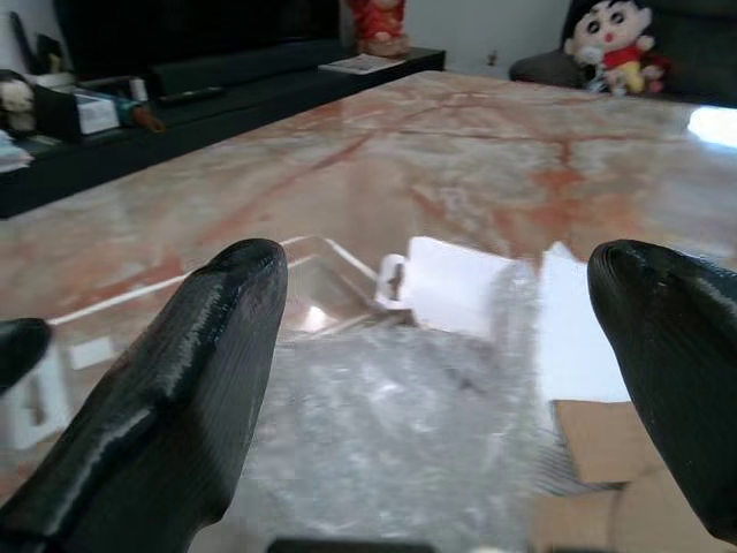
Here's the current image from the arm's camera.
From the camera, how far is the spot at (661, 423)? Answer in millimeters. Maybe 77 millimeters.
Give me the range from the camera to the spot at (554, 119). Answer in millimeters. The camera is 629 millimeters from the spot at (554, 119).
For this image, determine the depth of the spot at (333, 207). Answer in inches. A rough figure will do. I'd say 16 inches.
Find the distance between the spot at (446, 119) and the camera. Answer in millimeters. Approximately 625 millimeters.
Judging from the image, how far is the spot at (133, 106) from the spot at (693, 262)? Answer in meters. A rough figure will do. I'd say 1.17 meters.
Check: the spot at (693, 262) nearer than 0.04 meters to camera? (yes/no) No
